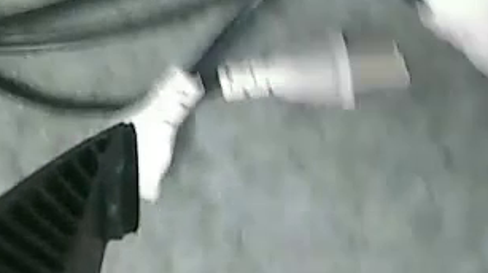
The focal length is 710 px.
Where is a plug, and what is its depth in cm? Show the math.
Position in the image: (333, 72)
Endpoints: (230, 63), (407, 74)
Span in the image = sqrt((407 - 230)^2 + (74 - 63)^2) = 177 px
True span ≈ 5.5 cm
Distance = focal length * true span / span in the image = 710 * 5.5 / 177 = 22.1 cm
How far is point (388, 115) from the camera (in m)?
0.22
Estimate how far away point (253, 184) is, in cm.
22.2
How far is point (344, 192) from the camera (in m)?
0.23
